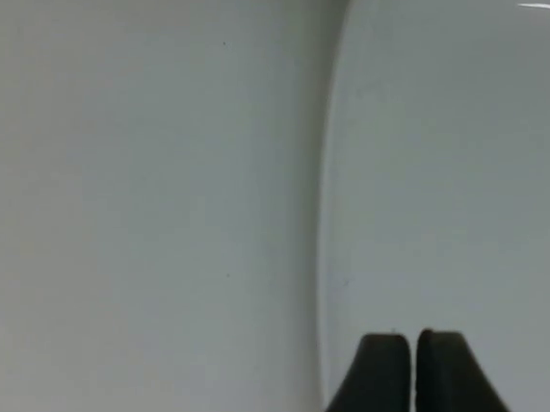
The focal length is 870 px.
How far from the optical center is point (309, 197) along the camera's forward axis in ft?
1.011

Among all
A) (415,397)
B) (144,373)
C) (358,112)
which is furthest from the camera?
(358,112)

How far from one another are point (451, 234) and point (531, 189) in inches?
1.74

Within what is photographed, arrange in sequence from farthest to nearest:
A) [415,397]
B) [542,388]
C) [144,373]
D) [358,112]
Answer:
[542,388]
[358,112]
[144,373]
[415,397]

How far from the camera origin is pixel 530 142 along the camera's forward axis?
0.346 metres

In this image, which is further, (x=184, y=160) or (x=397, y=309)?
(x=397, y=309)

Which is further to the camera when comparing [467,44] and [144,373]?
[467,44]

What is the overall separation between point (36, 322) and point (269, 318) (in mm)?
75

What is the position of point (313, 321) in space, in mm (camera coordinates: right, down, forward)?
(14, 40, 307)

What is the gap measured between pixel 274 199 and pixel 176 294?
46 mm

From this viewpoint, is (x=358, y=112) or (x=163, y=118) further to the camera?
(x=358, y=112)

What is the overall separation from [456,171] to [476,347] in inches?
2.70

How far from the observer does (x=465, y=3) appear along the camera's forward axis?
12.96 inches

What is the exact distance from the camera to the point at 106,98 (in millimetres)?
281

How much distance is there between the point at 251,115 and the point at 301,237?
4.6 centimetres

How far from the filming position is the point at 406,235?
1.051ft

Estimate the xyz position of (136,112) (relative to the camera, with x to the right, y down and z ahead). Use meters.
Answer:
(-0.044, -0.030, 0.285)

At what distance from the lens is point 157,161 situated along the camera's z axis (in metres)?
0.287

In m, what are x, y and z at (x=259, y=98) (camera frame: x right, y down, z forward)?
(-0.005, -0.037, 0.302)

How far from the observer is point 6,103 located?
0.269 m

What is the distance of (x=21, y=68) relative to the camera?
0.271 m

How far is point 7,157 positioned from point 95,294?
49 millimetres

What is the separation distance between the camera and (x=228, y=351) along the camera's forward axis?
294 mm
